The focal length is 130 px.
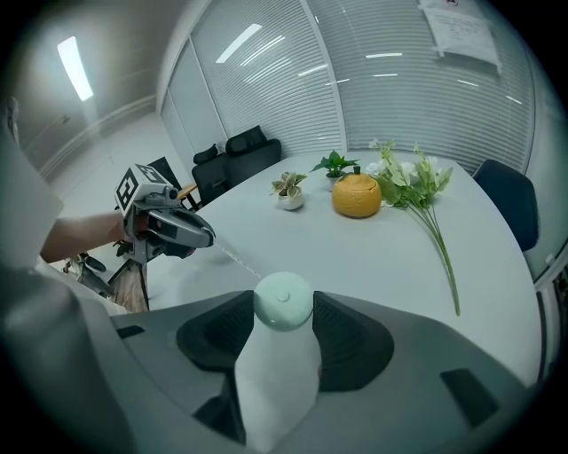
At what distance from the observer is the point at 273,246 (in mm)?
248

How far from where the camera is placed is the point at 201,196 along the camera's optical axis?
1.381m

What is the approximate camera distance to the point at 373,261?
0.545 ft

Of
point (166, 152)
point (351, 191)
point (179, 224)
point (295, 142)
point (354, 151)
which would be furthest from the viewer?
point (166, 152)

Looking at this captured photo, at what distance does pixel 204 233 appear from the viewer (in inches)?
7.04

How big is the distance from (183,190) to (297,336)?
1996 mm

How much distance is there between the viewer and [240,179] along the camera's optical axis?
3.266ft

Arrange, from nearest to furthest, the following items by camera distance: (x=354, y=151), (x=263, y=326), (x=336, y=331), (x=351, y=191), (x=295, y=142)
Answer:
(x=336, y=331) < (x=263, y=326) < (x=351, y=191) < (x=354, y=151) < (x=295, y=142)

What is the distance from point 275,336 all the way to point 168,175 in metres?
1.898

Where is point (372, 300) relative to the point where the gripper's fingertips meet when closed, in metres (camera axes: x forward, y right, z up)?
(0.022, 0.113, -0.034)

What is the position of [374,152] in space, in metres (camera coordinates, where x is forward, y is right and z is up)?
(0.548, 0.461, 0.368)

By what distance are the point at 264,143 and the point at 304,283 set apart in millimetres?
1032

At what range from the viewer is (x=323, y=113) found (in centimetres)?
60.5

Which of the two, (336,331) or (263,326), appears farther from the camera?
(263,326)

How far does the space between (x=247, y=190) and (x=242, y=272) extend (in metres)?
0.429

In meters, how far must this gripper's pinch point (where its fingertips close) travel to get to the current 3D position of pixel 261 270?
0.112

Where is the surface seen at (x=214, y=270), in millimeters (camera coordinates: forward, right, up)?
(242, -135, -87)

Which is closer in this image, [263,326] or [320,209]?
[263,326]

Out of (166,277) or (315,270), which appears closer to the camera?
(315,270)

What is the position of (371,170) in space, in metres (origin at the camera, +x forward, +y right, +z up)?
(0.241, 0.188, 0.117)

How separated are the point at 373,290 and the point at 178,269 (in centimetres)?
38.9

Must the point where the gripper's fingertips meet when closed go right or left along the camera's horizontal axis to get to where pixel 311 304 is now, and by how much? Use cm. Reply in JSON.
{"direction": "right", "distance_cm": 3.1}

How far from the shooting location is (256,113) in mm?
826

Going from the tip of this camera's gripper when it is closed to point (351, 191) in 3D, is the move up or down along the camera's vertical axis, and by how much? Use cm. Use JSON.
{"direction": "up", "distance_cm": 11.5}

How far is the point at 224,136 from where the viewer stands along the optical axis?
1178mm

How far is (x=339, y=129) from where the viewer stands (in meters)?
0.616

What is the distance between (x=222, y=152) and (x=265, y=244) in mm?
1484
